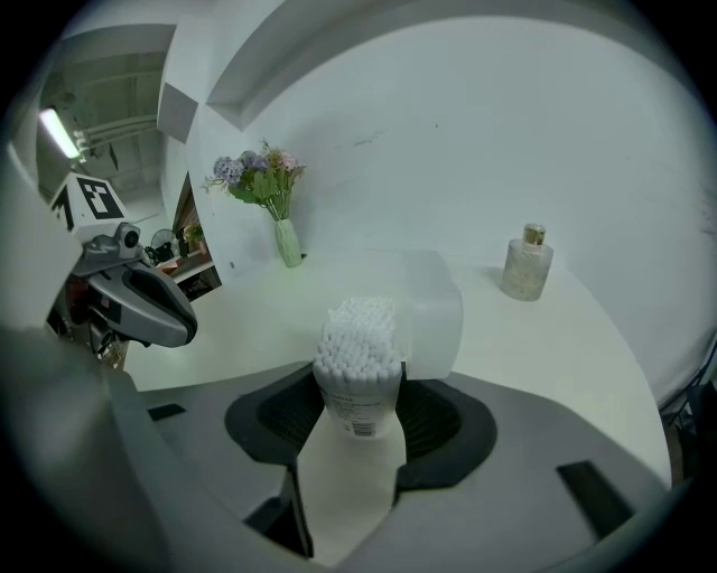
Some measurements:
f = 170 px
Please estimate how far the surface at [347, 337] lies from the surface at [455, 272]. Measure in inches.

10.9 in

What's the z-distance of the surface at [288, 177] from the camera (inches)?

13.3 in

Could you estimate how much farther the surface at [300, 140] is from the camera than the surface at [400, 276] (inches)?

4.2 in

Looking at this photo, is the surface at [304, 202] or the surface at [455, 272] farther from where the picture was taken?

the surface at [304, 202]

